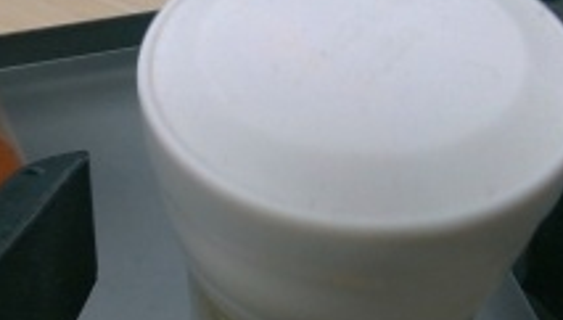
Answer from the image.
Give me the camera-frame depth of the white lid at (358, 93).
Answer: 73 millimetres.
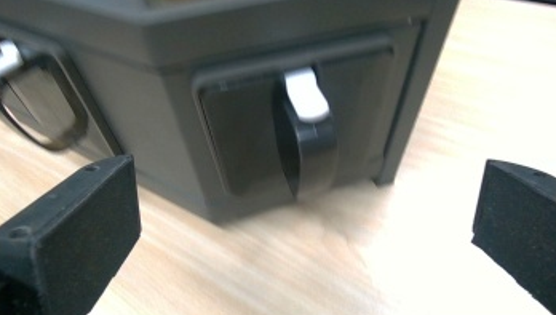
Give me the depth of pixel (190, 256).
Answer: 167 millimetres.
